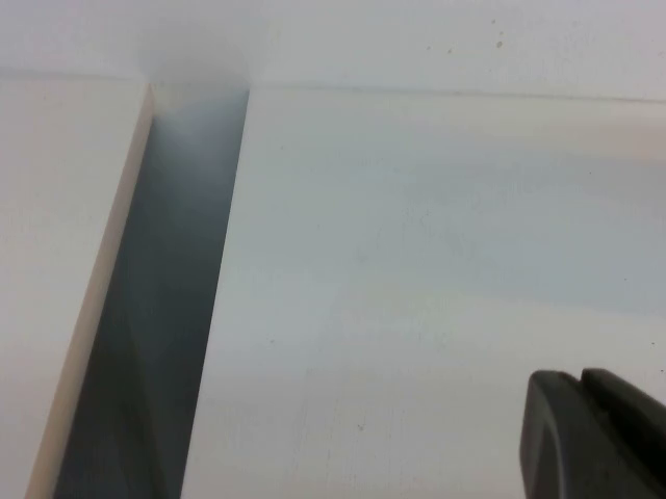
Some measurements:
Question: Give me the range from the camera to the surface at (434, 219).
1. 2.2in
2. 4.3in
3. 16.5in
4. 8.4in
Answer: 3. 16.5in

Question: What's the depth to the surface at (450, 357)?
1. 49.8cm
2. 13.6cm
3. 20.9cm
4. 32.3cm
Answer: 4. 32.3cm

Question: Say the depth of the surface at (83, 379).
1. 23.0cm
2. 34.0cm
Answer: 2. 34.0cm

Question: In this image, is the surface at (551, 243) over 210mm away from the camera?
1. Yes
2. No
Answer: 1. Yes

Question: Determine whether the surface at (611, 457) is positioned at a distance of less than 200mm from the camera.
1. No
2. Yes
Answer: 2. Yes

